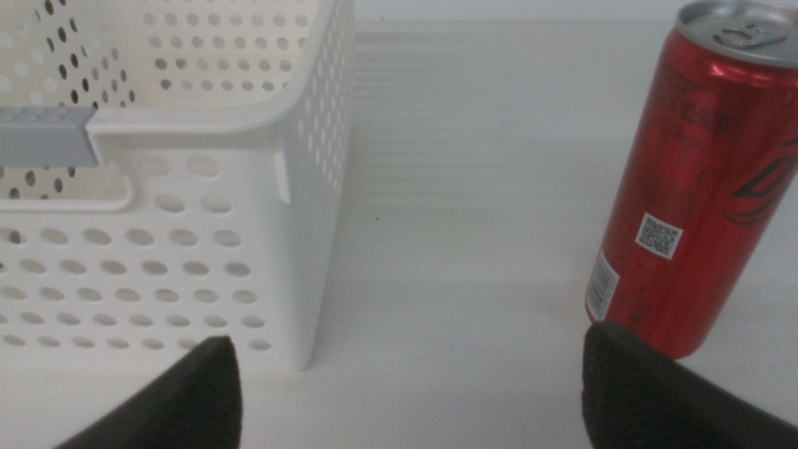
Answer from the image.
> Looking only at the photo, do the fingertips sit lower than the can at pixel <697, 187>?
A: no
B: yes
B
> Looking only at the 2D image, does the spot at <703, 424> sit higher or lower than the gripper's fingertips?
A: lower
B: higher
A
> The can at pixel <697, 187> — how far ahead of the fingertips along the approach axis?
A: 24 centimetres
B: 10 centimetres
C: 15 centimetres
B
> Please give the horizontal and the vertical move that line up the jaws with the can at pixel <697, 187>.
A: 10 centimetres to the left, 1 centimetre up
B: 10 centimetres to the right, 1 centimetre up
B
